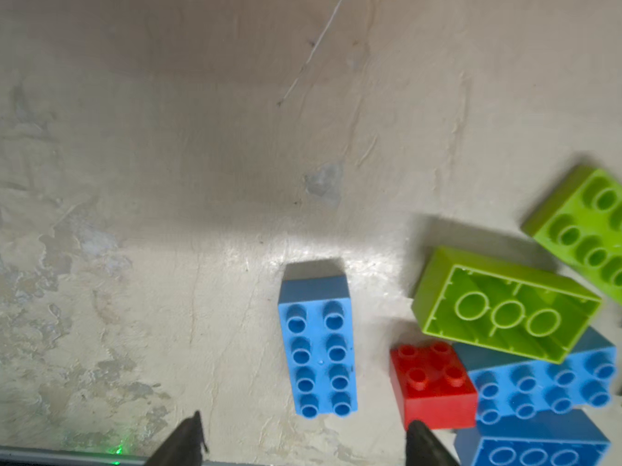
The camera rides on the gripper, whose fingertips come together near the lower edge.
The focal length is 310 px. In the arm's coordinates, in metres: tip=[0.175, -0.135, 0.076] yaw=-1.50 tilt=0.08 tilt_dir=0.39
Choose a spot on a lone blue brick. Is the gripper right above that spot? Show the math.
Lone blue brick: at (317, 350)
Where the gripper would land: (303, 342)
Offset right in the image ≈ 0.007 m
Offset up in the image ≈ -0.005 m
Image right, in the arm's axes = (cos(yaw), sin(yaw)) = (cos(-1.50), sin(-1.50)) = (0.071, -0.997)
Image up, in the arm's axes = (-sin(yaw), cos(yaw)) = (0.997, 0.071)
Move = offset right × image right + offset up × image up = 0.007 × (0.071, -0.997) + (-0.005) × (0.997, 0.071) = (-0.004, -0.007) m
New position = tip + move = (0.175, -0.135) + (-0.004, -0.007) = (0.171, -0.142) m
Length of the move = √((-0.004)² + (-0.007)²) = 0.008 m
Lined up (within 0.02 m)? 0.008 < 0.02, so yes
